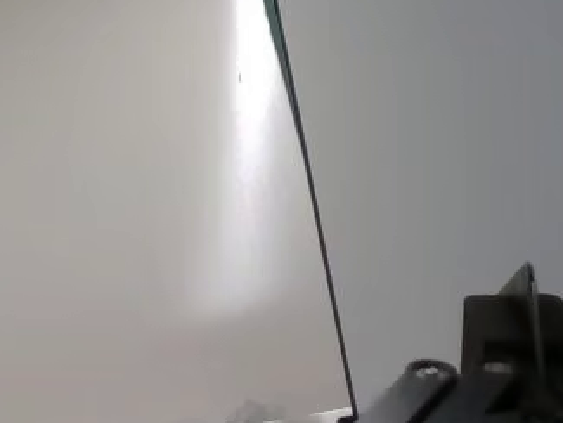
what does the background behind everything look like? plain, smooth pale grey surfaces
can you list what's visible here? pale grey surfaces, a thin dark line, a bright glare streak, dark gripper parts
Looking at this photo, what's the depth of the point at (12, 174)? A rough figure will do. 147 cm
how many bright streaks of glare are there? there's one bright streak of glare.
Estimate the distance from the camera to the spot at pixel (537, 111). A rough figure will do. 35 cm
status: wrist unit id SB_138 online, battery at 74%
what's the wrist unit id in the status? the wrist unit id is SB_138.
